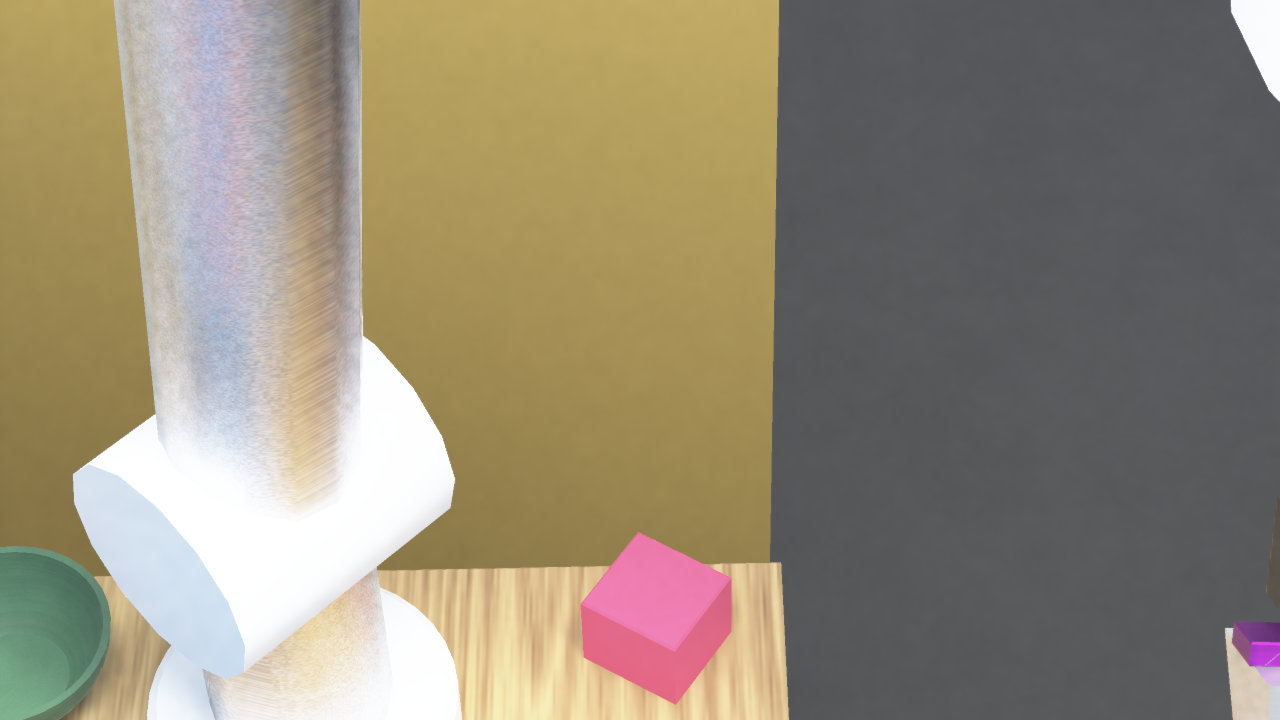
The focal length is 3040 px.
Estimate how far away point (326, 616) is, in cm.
106.9
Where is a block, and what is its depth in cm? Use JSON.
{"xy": [656, 617], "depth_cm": 116.9}
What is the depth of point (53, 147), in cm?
146.7
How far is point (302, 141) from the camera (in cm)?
86.5
